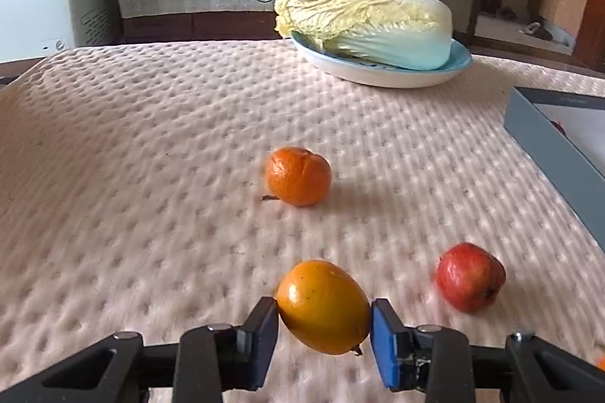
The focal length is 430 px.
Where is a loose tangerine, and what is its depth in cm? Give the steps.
Position in the image: (298, 175)
Edges: (265, 163), (328, 189)
Size in pixels = √((328 - 265)² + (189 - 163)²) = 68 px
Actual size ≈ 4.2 cm
Distance from the camera = focal length · actual size / size in pixels = 430 · 4.2 / 68 = 26.6 cm
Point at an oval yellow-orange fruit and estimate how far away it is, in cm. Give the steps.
Position in the image: (323, 306)
Edges: (302, 343), (348, 274)
Size in pixels = √((348 - 302)² + (343 - 274)²) = 83 px
Actual size ≈ 2.9 cm
Distance from the camera = focal length · actual size / size in pixels = 430 · 2.9 / 83 = 15.0 cm
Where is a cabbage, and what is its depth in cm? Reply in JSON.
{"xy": [365, 25], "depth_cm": 41.6}
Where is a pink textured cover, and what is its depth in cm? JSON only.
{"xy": [97, 194], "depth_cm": 26.1}
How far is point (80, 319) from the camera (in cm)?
18.5
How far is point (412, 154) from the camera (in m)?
0.325
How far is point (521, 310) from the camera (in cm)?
21.3
